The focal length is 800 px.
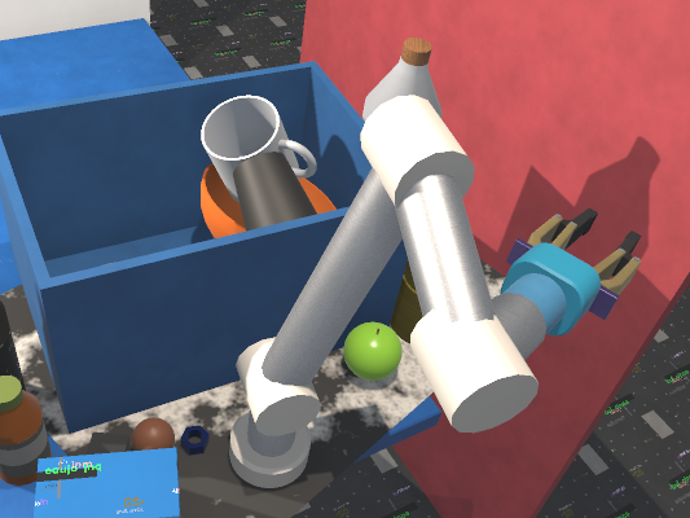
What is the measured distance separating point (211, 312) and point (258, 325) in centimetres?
6.7

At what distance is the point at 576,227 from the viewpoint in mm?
715

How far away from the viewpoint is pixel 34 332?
0.89 metres

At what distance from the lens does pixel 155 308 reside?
73.9cm

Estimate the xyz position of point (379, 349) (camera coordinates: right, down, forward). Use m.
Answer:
(0.038, 0.099, 0.873)

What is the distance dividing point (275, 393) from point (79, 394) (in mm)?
211

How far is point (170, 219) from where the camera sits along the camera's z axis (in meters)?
1.02

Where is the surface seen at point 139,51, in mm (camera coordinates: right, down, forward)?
(-343, -346, 1328)

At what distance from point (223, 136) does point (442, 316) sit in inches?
18.98

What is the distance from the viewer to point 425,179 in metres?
0.56

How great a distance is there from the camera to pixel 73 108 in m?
0.84

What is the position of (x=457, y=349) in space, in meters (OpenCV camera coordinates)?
(0.072, 0.058, 0.512)

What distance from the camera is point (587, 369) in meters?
1.18

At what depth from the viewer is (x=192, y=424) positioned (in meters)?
0.84

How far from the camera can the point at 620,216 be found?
1.05 metres
